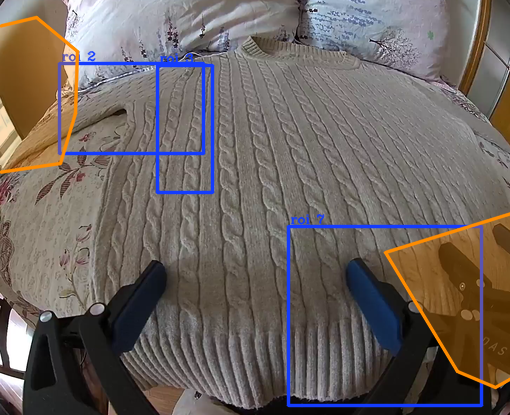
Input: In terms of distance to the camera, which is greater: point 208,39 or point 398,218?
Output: point 208,39
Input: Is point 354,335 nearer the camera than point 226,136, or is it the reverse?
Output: point 354,335
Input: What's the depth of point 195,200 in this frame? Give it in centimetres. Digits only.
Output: 13.4
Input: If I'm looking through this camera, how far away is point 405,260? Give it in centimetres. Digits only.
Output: 10.6
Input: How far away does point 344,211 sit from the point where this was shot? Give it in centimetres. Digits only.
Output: 12.7
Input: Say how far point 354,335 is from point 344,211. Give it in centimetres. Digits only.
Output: 7.4
